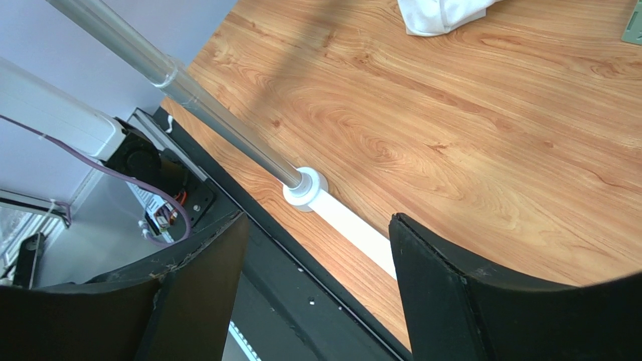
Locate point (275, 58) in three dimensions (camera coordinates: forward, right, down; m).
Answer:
(0.598, -0.076, -0.223)

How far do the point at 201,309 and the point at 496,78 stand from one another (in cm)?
41.9

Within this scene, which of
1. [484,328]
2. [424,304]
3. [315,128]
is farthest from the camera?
[315,128]

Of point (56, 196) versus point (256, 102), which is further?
point (56, 196)

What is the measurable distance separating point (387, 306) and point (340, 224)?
105mm

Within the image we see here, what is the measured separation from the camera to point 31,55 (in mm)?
611

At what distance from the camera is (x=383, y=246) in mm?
361

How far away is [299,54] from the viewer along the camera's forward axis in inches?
22.49

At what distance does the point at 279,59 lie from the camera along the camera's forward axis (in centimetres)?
59.3

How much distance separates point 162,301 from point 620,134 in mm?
414

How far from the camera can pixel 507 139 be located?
359mm

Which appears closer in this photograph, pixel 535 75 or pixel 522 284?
pixel 522 284

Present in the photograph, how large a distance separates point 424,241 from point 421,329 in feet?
0.090

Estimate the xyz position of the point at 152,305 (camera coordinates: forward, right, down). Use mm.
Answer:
(68, -35, 27)

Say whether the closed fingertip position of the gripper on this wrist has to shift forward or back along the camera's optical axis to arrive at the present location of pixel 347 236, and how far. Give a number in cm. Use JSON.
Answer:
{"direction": "forward", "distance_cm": 23.5}

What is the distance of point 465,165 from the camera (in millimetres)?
371

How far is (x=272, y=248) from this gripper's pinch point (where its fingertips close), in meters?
0.319

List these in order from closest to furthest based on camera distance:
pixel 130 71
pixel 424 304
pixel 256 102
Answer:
1. pixel 424 304
2. pixel 256 102
3. pixel 130 71

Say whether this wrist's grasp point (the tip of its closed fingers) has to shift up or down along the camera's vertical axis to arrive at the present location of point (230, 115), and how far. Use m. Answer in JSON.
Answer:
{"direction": "up", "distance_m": 0.077}

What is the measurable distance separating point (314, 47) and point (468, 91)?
276 millimetres

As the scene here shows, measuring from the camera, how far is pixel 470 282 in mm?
68

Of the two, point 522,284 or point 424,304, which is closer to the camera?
point 522,284

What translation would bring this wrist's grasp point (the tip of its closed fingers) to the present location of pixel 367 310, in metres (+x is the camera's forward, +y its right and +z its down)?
(0.218, 0.058, 0.132)

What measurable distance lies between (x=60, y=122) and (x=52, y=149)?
16.00 inches

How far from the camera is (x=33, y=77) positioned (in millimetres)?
373

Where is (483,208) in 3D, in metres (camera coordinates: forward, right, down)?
(0.346, 0.179, 0.031)

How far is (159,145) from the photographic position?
672 millimetres
